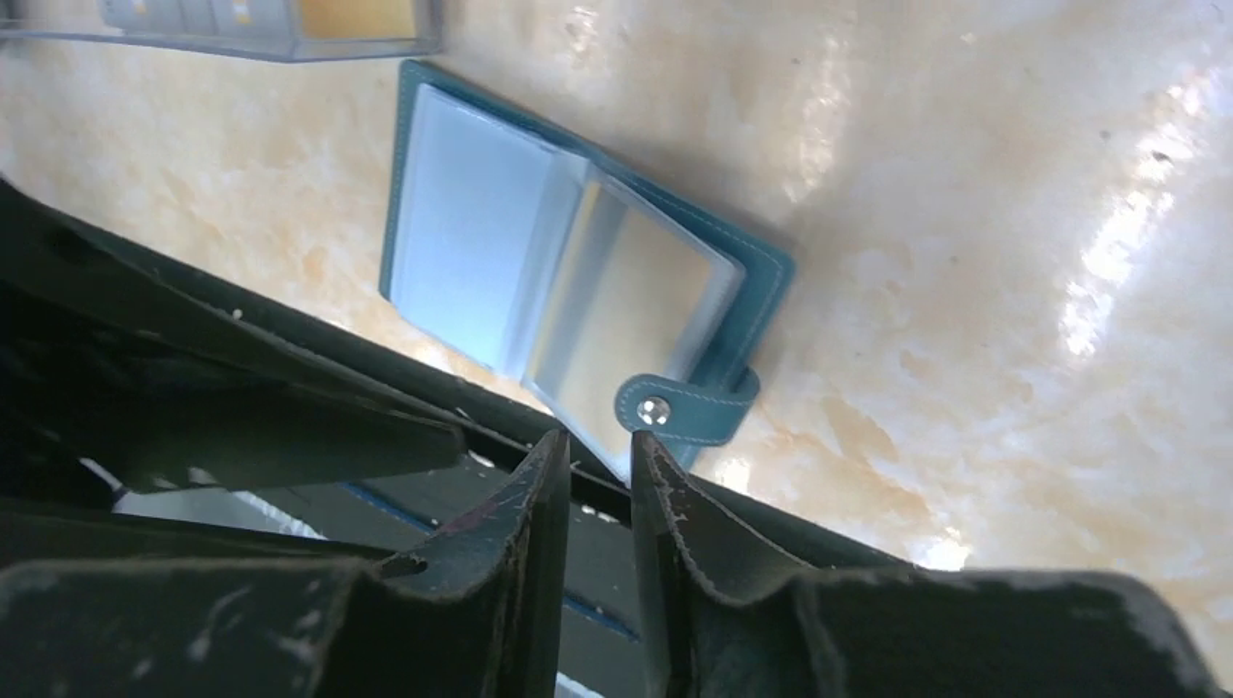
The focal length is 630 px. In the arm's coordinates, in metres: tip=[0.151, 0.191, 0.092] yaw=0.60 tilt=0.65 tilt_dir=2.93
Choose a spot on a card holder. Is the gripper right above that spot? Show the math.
Card holder: at (559, 268)
Going straight down, the gripper lands at: (692, 351)
Gap right in the image ~ -0.058 m
Gap up in the image ~ 0.016 m
Image right, in the arm's axes = (cos(yaw), sin(yaw)) = (cos(0.60), sin(0.60)) = (0.825, 0.565)
Image up, in the arm's axes = (-sin(yaw), cos(yaw)) = (-0.565, 0.825)
Move = gap right * image right + gap up * image up = -0.058 * (0.825, 0.565) + 0.016 * (-0.565, 0.825) = (-0.057, -0.020) m
Goal = tip + move = (0.151, 0.191) + (-0.057, -0.020) = (0.094, 0.171) m
Distance to move = sqrt((-0.057)**2 + (-0.020)**2) = 0.060 m
Lined up (within 0.02 m)? 0.060 >= 0.02, so no
